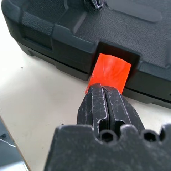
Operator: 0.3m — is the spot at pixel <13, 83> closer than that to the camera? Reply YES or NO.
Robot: YES.
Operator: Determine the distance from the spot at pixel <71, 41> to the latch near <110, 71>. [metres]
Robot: 0.039m.
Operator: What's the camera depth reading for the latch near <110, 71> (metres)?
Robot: 0.106m.
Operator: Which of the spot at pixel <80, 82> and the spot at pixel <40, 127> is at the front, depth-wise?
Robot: The spot at pixel <40, 127>.
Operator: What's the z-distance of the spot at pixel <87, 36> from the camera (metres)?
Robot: 0.113m.
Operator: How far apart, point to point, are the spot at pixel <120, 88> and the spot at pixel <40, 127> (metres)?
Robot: 0.082m.
